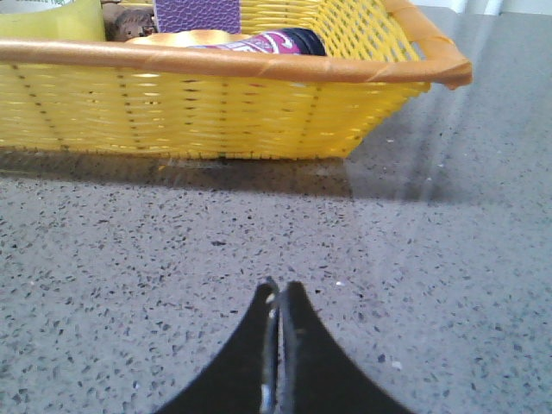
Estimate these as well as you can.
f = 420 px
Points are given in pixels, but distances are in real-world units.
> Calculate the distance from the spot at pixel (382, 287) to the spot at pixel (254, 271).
5.3 centimeters
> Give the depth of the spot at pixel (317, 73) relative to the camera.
16.3 centimeters
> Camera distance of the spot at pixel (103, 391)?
13.4 centimeters
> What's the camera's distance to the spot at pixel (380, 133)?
28.1 centimeters
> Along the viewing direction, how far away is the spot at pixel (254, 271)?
17.7 centimeters
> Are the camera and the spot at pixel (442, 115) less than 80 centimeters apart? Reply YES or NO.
YES
